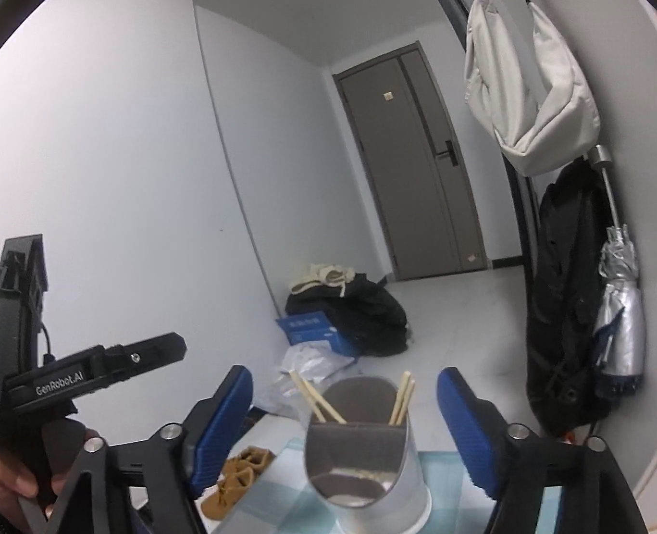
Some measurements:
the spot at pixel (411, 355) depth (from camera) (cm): 139.8
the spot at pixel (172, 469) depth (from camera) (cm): 6.2
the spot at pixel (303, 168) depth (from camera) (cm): 190.9
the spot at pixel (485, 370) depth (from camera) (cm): 105.3
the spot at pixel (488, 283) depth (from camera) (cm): 192.8
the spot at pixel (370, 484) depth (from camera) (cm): 21.2
